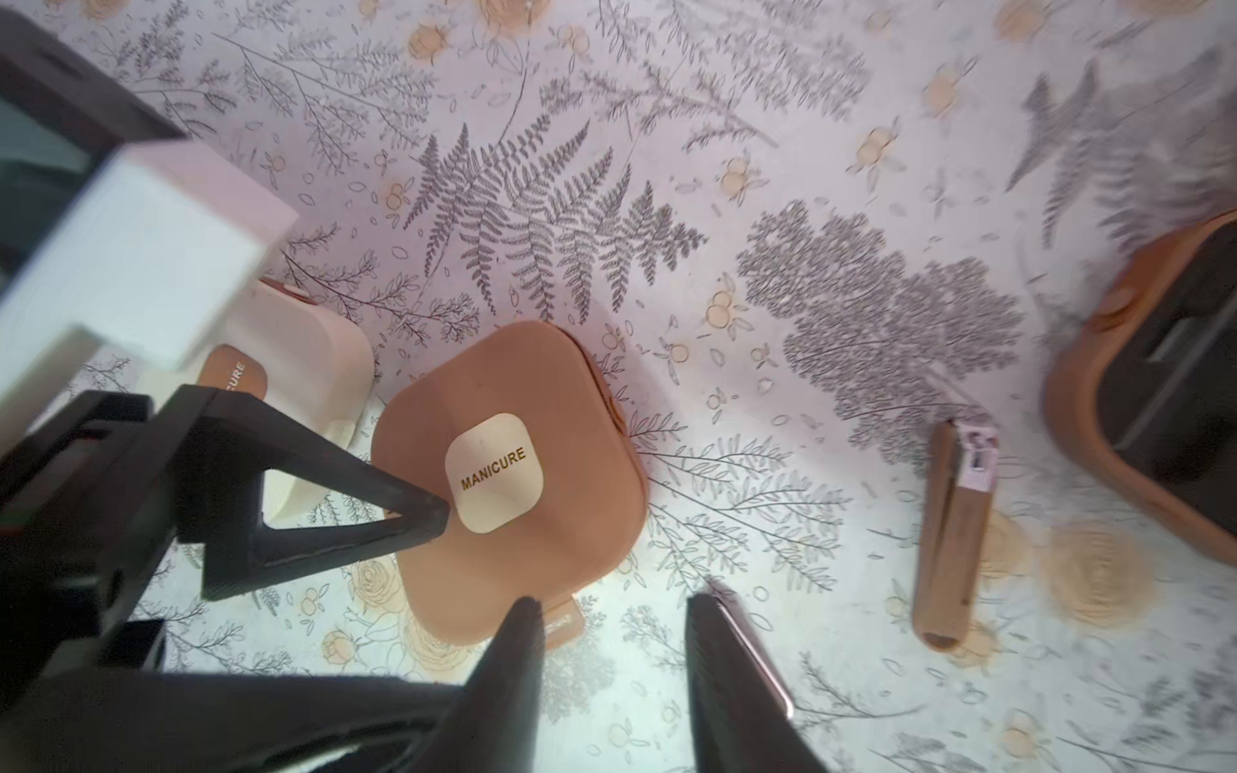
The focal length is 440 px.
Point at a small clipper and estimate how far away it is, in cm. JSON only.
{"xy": [964, 446], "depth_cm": 17.4}
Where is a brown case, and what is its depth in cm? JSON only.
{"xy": [530, 374], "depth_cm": 19.2}
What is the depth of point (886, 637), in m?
0.188
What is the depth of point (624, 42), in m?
0.224
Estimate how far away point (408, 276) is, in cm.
23.4
